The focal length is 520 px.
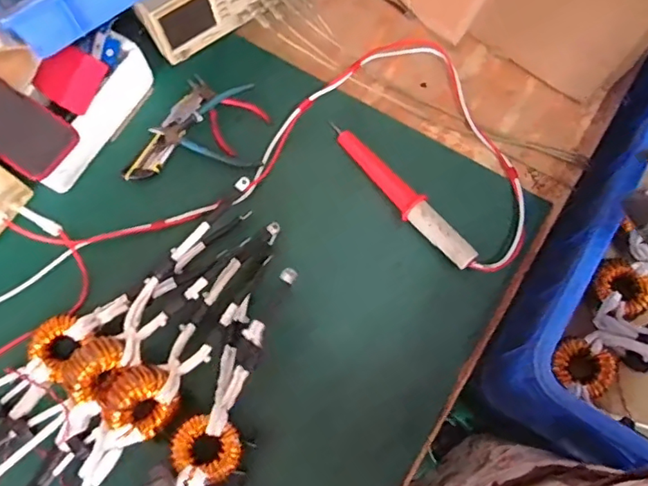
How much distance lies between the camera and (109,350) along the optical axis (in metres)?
0.56

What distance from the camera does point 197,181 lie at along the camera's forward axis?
689 millimetres

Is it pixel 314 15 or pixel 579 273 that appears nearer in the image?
pixel 579 273

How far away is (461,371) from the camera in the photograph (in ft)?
2.00

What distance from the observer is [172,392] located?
0.56 m

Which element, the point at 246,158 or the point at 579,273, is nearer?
the point at 579,273

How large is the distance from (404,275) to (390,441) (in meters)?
0.20

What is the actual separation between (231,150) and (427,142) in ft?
0.88

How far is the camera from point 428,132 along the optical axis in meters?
0.73

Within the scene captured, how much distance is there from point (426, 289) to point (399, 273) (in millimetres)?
39

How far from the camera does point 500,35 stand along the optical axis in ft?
2.66

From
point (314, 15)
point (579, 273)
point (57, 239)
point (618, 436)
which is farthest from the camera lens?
point (314, 15)

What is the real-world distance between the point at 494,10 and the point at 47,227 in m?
0.70

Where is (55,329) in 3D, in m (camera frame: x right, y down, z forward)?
(-0.301, 0.097, 0.586)

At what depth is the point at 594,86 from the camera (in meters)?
0.76

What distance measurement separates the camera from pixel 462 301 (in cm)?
63.4

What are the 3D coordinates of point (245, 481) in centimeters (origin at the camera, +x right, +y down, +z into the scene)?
(-8.9, 27.1, 58.3)

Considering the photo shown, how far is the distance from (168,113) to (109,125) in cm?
8.0

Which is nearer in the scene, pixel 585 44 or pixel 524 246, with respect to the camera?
pixel 524 246

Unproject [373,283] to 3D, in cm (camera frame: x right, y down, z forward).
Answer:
(6.4, 5.2, 65.6)

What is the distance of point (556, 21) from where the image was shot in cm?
74.3

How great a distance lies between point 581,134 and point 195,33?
55.1cm

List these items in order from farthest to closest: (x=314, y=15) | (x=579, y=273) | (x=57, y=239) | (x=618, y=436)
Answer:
(x=314, y=15) → (x=57, y=239) → (x=579, y=273) → (x=618, y=436)
